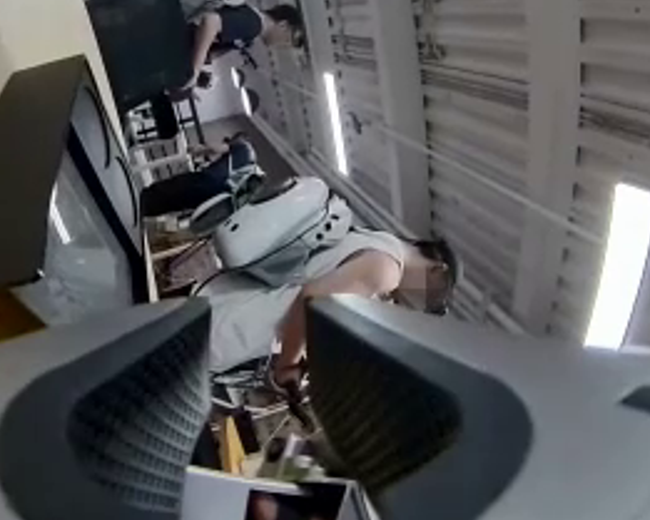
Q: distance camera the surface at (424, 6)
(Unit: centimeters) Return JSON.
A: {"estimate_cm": 249.2}
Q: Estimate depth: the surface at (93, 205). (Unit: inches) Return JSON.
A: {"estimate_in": 11.7}
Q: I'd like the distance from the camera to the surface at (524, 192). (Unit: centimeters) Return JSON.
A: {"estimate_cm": 254.4}
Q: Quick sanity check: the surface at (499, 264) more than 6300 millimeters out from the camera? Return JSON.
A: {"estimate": false}
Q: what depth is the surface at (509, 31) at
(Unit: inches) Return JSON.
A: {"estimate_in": 78.1}
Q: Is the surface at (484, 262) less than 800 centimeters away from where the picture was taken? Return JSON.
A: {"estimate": true}
